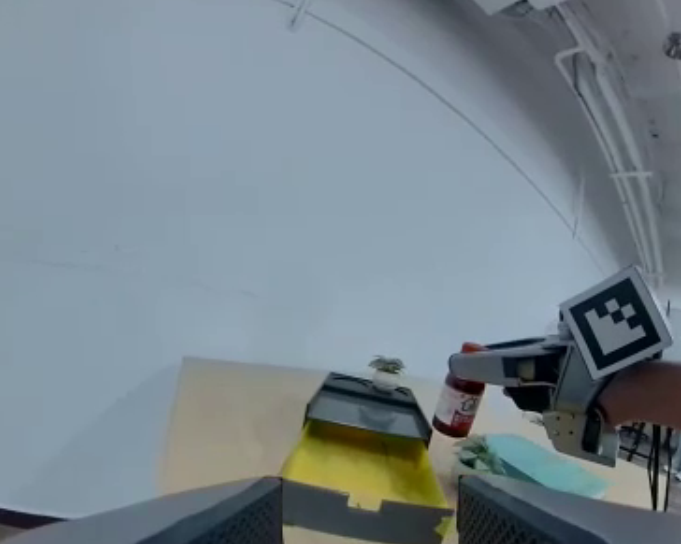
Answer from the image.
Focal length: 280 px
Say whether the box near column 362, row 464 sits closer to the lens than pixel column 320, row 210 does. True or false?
True
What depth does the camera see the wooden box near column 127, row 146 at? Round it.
I don't see any wooden box in this image.
